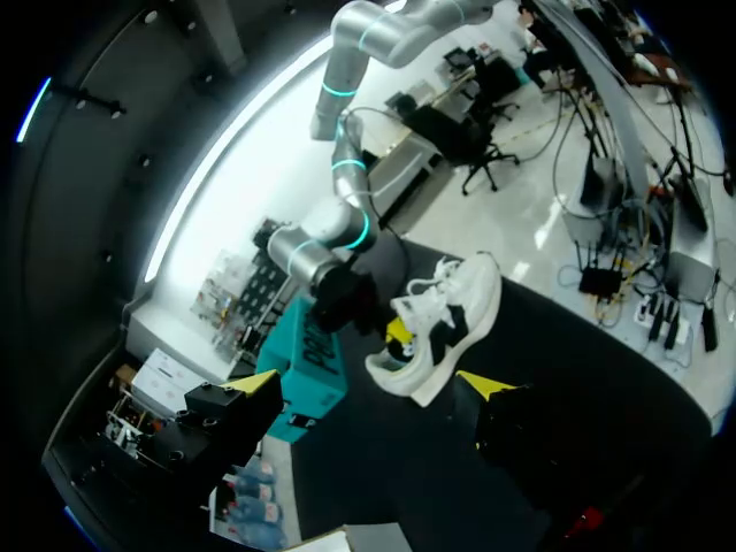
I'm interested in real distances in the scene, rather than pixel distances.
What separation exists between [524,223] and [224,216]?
3352 mm

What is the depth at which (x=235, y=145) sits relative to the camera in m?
2.527

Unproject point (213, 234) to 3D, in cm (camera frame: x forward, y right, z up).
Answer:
(281.7, -214.8, 66.7)

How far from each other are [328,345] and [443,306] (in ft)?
1.384

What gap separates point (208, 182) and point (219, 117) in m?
0.913

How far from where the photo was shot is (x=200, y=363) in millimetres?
2807

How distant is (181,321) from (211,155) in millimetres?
2600

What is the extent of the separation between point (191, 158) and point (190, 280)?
5.790 ft

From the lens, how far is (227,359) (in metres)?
3.240

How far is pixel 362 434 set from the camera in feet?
1.392

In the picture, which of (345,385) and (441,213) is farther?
(441,213)

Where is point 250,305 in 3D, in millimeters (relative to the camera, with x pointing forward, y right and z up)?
(2853, -1525, -295)

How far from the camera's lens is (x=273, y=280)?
9.318 feet

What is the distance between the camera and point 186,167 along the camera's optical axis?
2160mm

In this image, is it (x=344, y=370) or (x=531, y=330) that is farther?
(x=344, y=370)

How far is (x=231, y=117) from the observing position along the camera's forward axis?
79.74 inches

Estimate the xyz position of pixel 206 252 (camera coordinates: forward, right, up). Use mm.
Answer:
(2865, -2295, 423)

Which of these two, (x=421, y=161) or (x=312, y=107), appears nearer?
(x=312, y=107)

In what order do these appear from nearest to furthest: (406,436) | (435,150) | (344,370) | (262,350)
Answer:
(406,436) → (344,370) → (262,350) → (435,150)

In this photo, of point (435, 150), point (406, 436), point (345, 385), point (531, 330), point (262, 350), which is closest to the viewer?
point (531, 330)

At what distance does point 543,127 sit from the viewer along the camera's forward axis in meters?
1.608

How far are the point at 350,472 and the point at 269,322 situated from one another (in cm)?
312.4

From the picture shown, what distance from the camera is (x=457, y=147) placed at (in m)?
1.704
